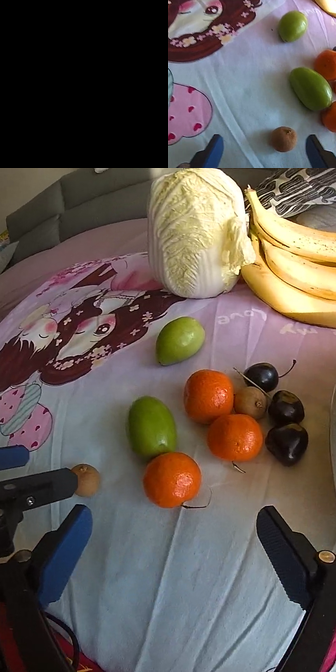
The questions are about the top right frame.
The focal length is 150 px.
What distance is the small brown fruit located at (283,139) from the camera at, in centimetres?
It's roughly 13.3 centimetres from the lens.
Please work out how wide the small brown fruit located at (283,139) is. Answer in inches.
That'd be about 1.0 inches.
